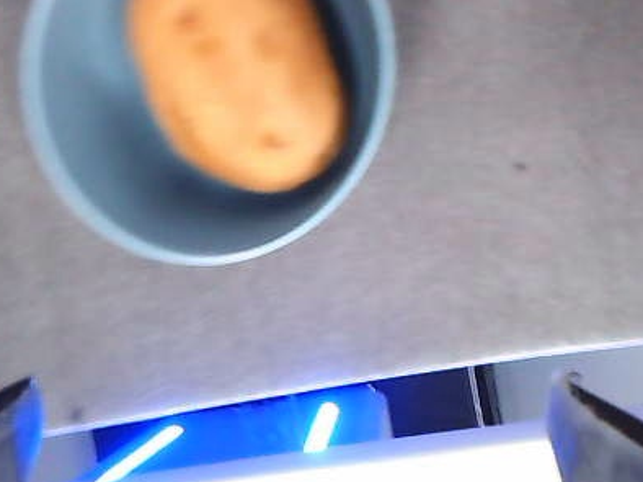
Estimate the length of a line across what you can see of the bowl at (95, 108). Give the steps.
Actual span ≈ 12.2 cm
Opposite edges: (20, 69), (394, 69)
Apparent span = 394 − 20 = 374 px
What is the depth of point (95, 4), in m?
0.255
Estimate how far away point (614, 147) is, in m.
0.270
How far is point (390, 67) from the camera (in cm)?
22.5
